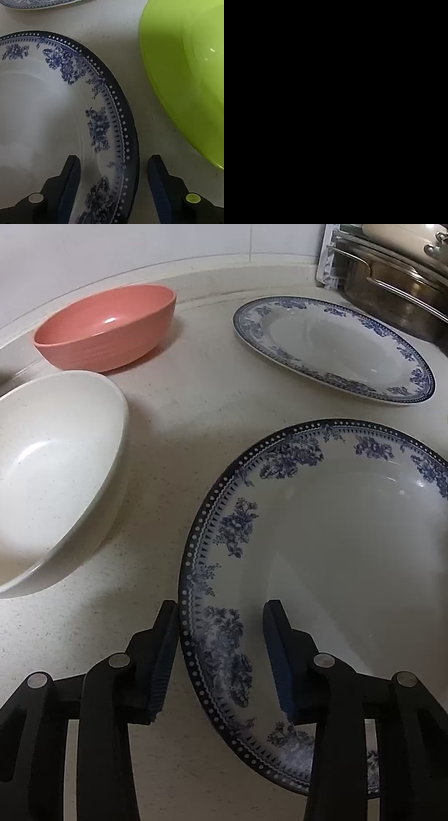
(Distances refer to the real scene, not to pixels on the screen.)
The spot at pixel (25, 16) and the spot at pixel (209, 139) are 8.0 inches apart.
The range from the camera to the spot at pixel (109, 168) is 4.4 inches.
From the lens, the spot at pixel (121, 207) is about 4.1 inches away.
Of the two, the spot at pixel (123, 0) and the spot at pixel (7, 148), the one nearest the camera is the spot at pixel (7, 148).
The camera sees the spot at pixel (25, 16) at a depth of 7.1 inches.
